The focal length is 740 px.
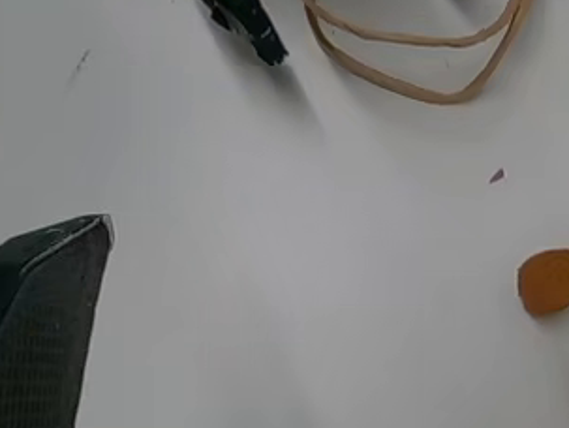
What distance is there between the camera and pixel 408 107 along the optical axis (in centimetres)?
24.9

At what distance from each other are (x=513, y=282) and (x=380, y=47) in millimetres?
94

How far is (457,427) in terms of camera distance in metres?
0.207

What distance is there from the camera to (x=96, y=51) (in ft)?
0.868

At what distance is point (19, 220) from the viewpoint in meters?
0.242

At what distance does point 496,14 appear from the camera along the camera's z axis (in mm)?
264

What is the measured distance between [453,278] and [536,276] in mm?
24

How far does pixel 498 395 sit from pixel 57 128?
165mm

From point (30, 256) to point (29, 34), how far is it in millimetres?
213

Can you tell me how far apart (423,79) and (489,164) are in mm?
38

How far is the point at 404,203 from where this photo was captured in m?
0.235

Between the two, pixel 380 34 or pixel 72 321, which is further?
pixel 380 34

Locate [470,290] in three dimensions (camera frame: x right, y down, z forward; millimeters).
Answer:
(56, 22, 223)

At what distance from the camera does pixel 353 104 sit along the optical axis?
251mm

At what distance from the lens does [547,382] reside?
0.210 m

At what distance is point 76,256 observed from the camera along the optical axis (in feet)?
0.296

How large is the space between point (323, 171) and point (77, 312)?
0.158 meters

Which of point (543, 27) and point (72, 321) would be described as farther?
point (543, 27)

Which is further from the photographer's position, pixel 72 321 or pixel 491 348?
pixel 491 348

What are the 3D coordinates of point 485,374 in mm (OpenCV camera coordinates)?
(57, 45, 212)

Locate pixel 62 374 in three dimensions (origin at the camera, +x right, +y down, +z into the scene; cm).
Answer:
(-2.5, 1.8, 8.5)
